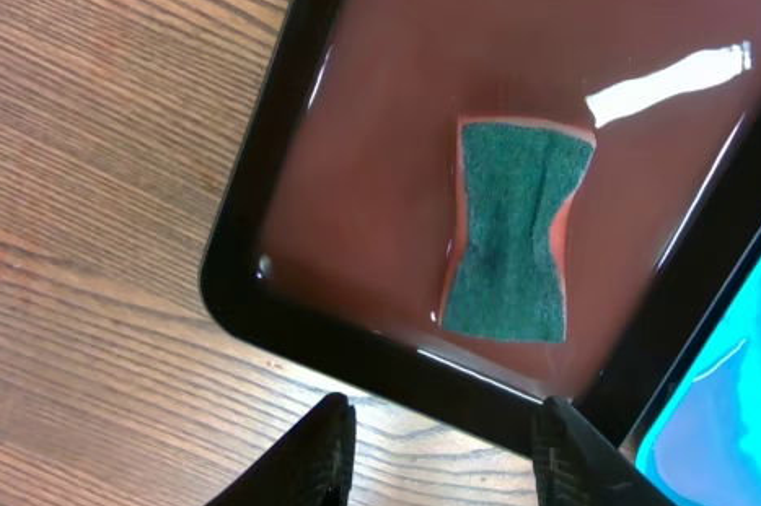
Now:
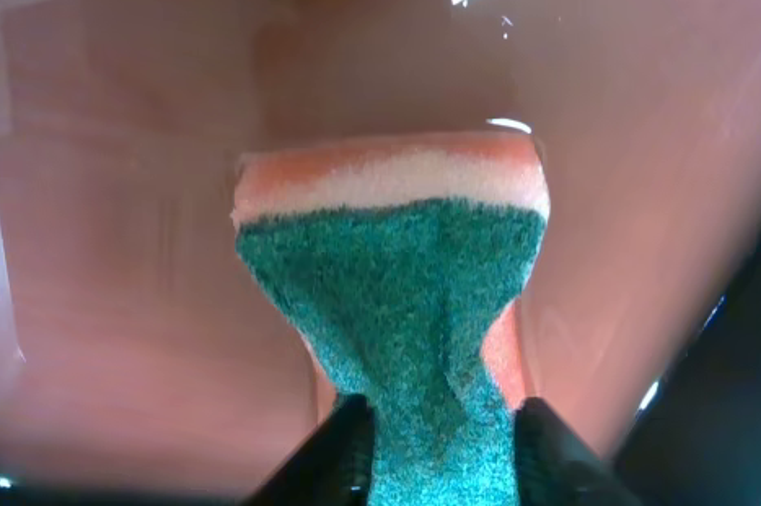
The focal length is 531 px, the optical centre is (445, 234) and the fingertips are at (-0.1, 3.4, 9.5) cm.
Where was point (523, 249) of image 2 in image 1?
[582, 157]
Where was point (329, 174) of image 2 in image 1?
[503, 117]
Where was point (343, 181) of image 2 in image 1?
[509, 119]
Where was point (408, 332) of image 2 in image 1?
[525, 186]
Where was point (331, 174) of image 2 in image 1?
[503, 117]
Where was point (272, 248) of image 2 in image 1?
[478, 132]
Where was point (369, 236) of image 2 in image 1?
[519, 135]
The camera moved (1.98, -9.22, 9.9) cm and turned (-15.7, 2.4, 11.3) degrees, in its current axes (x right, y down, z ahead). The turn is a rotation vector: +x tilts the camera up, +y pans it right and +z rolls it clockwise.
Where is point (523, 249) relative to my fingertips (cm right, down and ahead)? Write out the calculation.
Same point in image 1: (582, 157)
Lens distortion: small
Without the rotation = (582, 157) rotated by (15.7, -2.4, -11.3) degrees = (535, -26)
Disparity in y = -26 - 249 = -275 px
Pixels from centre = -26 - 234 = -260 px
Depth = (focal length * move down - pixels from centre * move ahead) / disparity = (531 * (-9.22) - (-260) * 9.9) / (-275) = (-4895.82 - (-2574)) / (-275) = -2321.82 / (-275) = 8.4 cm
Right of the camera = (x - centre x) * depth / focal length = (523 - 445) * 8.4 / 531 = 1.2 cm
Down from the camera = (y - centre y) * depth / focal length = (249 - 234) * 8.4 / 531 = 0.2 cm
Offset = (right, down, depth) - fingertips = (1.2, 0.2, 8.4) - (-0.1, 3.4, 9.5) = (1.3, -3.2, -1.1) cm
Is that point where the fingertips would close? no
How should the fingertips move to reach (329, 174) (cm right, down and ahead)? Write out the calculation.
Same point in image 1: (503, 117)
Lens distortion: small
Without the rotation = (503, 117) rotated by (15.7, -2.4, -11.3) degrees = (444, -57)
Disparity in y = -57 - 174 = -231 px
Pixels from centre = -57 - 234 = -291 px
Depth = (focal length * move down - pixels from centre * move ahead) / disparity = (531 * (-9.22) - (-291) * 9.9) / (-231) = (-4895.82 - (-2880.9)) / (-231) = -2014.92 / (-231) = 8.7 cm
Right of the camera = (x - centre x) * depth / focal length = (329 - 445) * 8.7 / 531 = -1.9 cm
Down from the camera = (y - centre y) * depth / focal length = (174 - 234) * 8.7 / 531 = -1.0 cm
Offset = (right, down, depth) - fingertips = (-1.9, -1.0, 8.7) - (-0.1, 3.4, 9.5) = (-1.8, -4.4, -0.8) cm
Is that point where the fingertips would close? no
